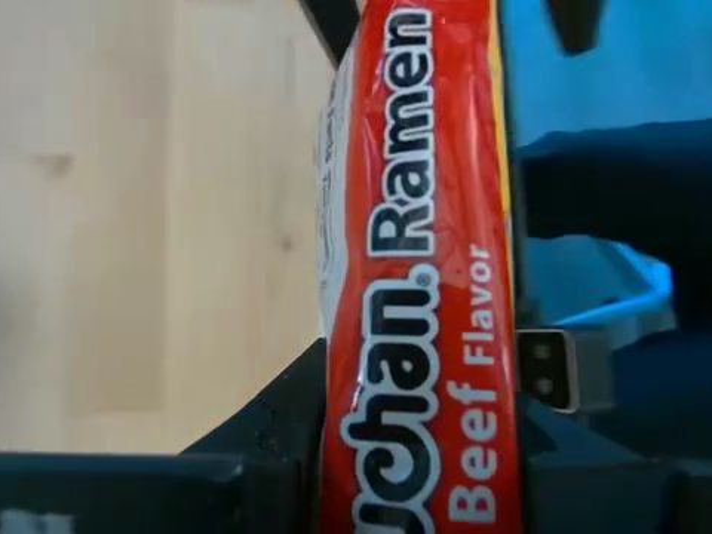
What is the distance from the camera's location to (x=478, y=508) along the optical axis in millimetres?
58

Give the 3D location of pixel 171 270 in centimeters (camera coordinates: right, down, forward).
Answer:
(-9.7, 0.2, 24.7)

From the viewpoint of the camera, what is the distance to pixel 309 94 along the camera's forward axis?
285mm

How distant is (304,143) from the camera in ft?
0.918

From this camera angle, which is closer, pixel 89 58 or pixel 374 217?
pixel 374 217

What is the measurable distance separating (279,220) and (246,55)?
0.326 ft

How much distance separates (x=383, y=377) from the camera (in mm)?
63

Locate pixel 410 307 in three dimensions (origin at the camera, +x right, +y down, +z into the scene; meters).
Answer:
(0.007, 0.006, 0.065)

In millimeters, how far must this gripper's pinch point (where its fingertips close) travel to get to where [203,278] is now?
166

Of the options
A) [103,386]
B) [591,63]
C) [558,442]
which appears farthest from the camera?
[591,63]

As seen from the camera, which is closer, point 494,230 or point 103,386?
point 494,230

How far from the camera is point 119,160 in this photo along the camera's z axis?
246 mm

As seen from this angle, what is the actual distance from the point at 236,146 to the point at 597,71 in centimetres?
154.1

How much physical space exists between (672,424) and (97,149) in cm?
73.3

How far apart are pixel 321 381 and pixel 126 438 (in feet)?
0.633

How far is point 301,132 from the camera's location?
0.919ft

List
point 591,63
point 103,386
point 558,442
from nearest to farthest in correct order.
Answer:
point 558,442 → point 103,386 → point 591,63

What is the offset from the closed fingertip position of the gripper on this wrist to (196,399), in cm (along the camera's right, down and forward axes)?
(-8.6, 4.8, 13.1)

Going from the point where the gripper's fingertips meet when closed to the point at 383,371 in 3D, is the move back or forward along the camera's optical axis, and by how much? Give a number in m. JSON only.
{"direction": "back", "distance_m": 0.046}

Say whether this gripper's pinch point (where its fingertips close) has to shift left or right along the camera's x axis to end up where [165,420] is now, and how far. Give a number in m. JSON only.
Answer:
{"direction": "left", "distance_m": 0.100}

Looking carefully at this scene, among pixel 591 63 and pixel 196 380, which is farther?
pixel 591 63

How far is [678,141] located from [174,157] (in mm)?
747

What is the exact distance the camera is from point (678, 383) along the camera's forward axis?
0.655 m

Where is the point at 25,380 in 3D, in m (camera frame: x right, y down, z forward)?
(-0.157, 0.054, 0.218)

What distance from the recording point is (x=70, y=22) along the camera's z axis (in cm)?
24.8

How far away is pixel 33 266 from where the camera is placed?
0.743ft

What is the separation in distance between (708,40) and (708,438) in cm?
162.0
